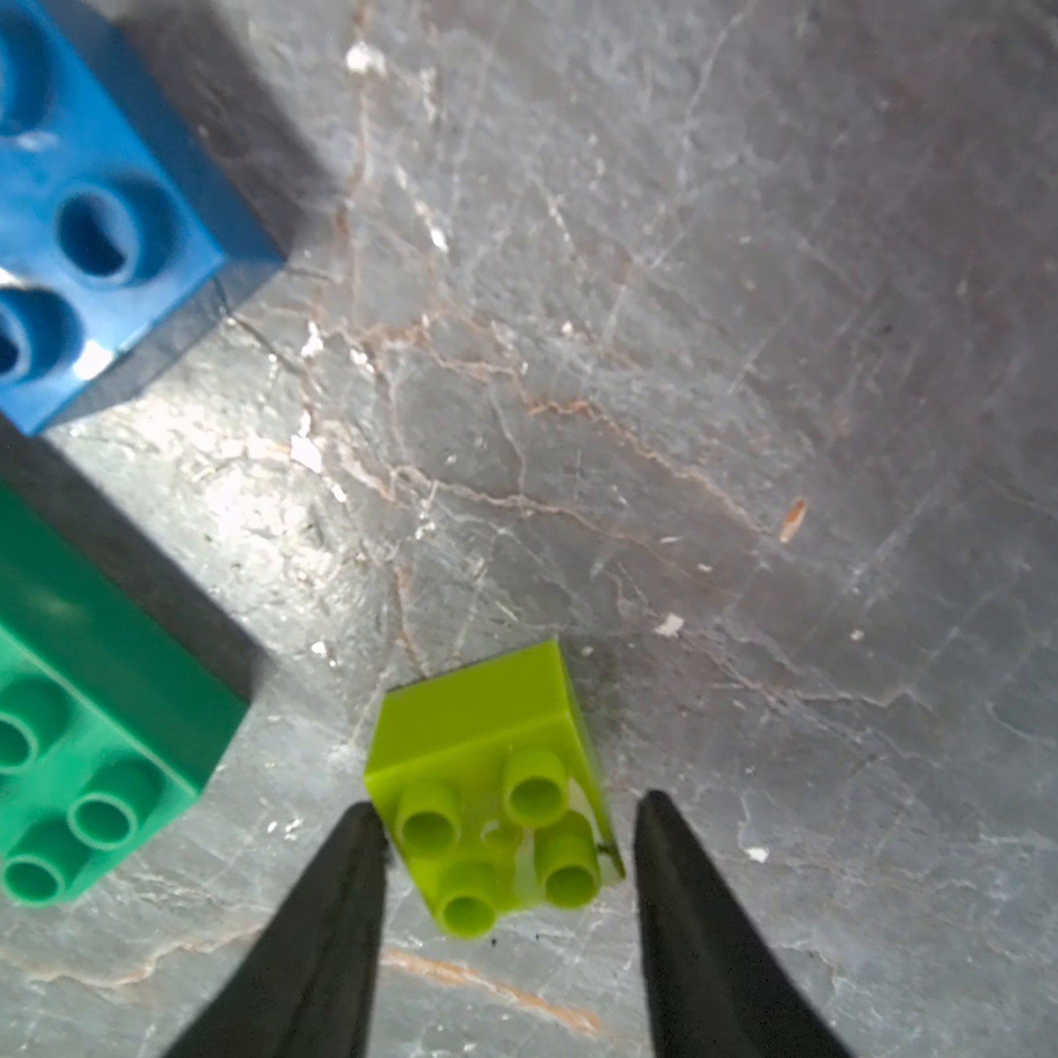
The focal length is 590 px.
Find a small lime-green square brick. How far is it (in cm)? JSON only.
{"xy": [484, 769], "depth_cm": 8.7}
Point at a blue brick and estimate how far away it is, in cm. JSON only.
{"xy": [8, 170], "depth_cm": 6.0}
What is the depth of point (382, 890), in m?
0.10
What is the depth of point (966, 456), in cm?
9.2
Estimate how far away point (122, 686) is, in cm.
8.5
